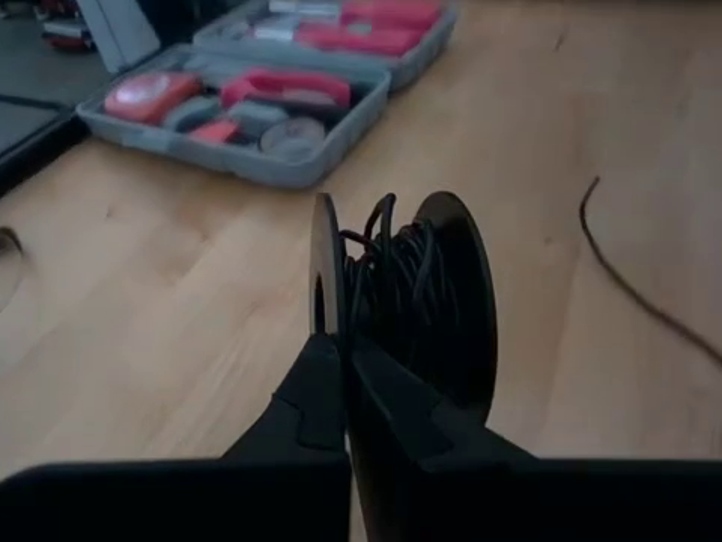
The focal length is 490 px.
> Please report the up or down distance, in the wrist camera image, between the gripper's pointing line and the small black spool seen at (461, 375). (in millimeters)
Down: 12 millimeters
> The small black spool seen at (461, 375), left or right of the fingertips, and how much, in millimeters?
Right: 31 millimeters
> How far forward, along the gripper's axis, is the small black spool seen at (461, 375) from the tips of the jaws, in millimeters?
13 millimeters
